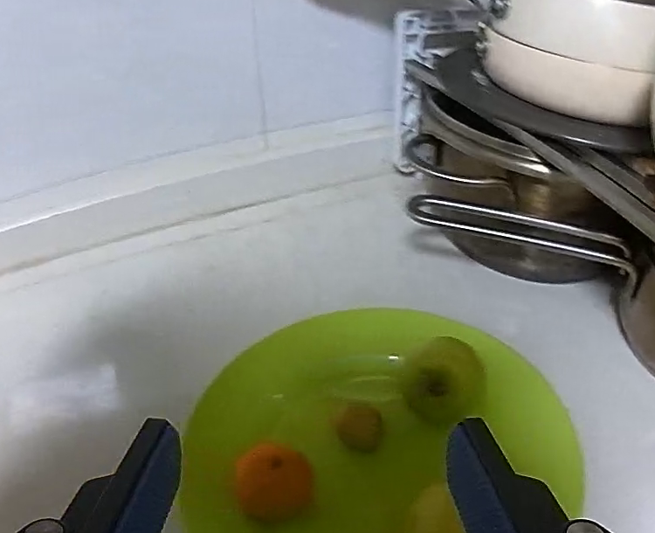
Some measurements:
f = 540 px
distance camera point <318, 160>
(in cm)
Depth: 48.8 cm.

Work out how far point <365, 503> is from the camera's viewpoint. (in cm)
Estimated at 26.0 cm.

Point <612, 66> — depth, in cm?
The depth is 28.8 cm.

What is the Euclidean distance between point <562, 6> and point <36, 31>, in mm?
Roughly 372 mm in a straight line.

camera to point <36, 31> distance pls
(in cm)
Its depth is about 33.6 cm.

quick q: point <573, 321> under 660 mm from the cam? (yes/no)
Yes

